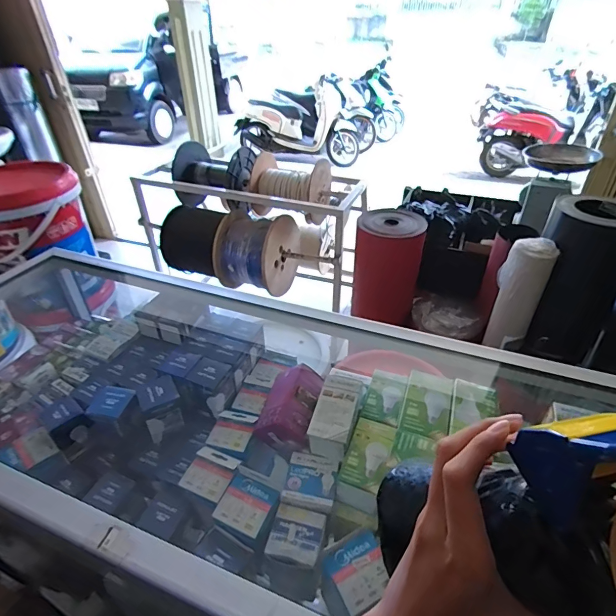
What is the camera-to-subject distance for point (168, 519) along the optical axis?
0.51m

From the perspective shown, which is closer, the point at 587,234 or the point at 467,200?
the point at 587,234

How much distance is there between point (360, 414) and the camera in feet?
1.87

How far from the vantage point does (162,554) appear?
1.071ft

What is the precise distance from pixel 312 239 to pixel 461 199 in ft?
2.79

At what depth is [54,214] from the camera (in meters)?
1.09

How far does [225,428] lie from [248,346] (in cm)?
13.8

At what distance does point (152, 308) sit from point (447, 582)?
0.62 meters

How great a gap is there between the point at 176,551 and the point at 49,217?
1.07 m

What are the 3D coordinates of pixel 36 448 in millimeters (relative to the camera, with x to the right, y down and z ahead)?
(-395, 204, 566)

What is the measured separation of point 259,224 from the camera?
5.512 ft

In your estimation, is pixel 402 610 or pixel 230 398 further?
pixel 230 398

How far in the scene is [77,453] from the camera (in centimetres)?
57.7

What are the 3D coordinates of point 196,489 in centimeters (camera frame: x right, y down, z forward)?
(-14.6, 23.8, 51.0)

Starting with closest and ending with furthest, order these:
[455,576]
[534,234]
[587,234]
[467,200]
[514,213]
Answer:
[455,576]
[587,234]
[534,234]
[514,213]
[467,200]

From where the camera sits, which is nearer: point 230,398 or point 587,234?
point 230,398

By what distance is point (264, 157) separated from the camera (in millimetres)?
1789

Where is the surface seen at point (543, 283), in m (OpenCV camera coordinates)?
(0.710, -0.072, 1.176)

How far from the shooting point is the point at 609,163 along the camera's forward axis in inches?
75.50

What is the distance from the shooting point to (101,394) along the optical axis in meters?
0.56

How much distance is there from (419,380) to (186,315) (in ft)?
1.32

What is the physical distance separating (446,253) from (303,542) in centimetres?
137.4

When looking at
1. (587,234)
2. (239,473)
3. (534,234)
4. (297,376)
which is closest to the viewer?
(239,473)
